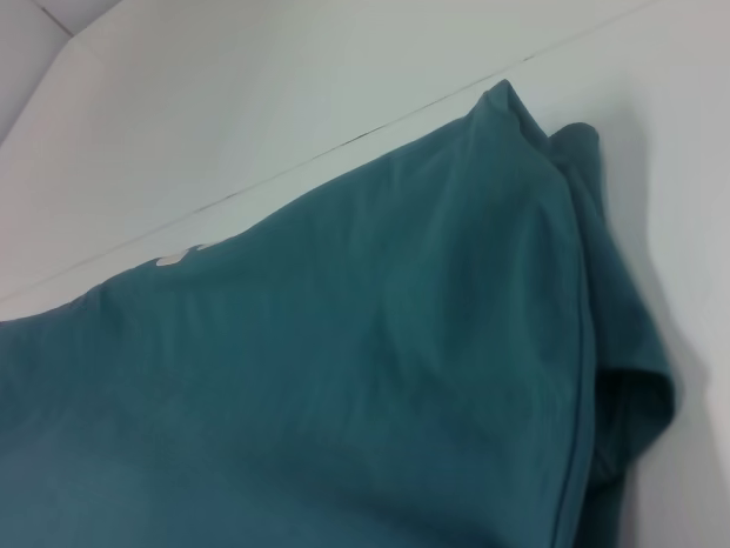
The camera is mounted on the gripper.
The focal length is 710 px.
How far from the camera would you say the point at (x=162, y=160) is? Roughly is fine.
Around 62 centimetres
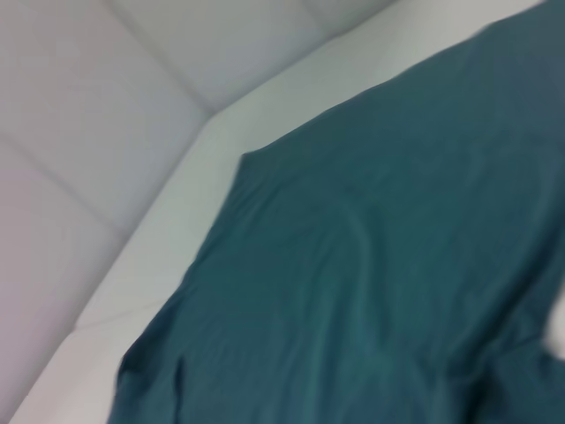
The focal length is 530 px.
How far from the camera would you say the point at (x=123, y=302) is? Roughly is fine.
Around 86 centimetres
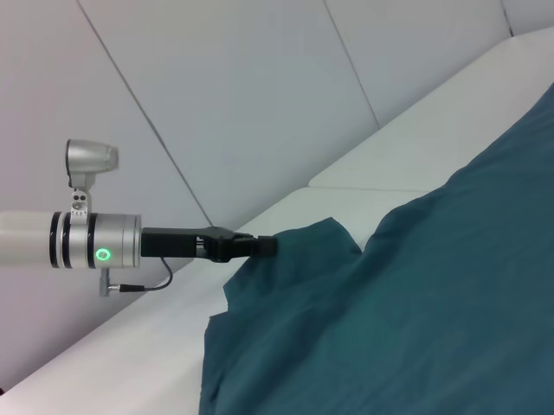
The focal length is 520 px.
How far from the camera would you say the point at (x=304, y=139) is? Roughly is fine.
Around 97 centimetres
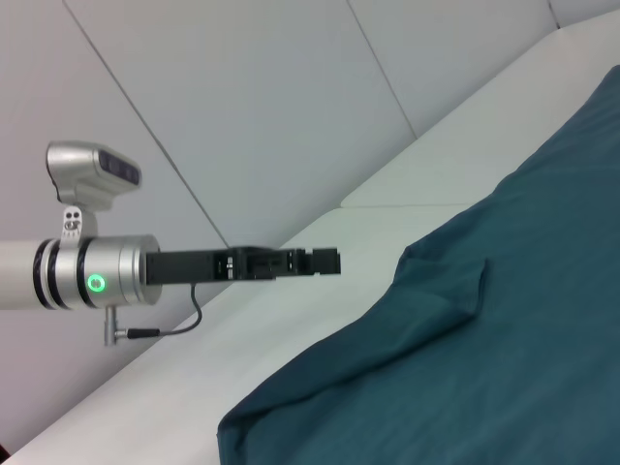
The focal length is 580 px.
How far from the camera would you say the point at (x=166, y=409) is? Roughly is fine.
Around 64 centimetres
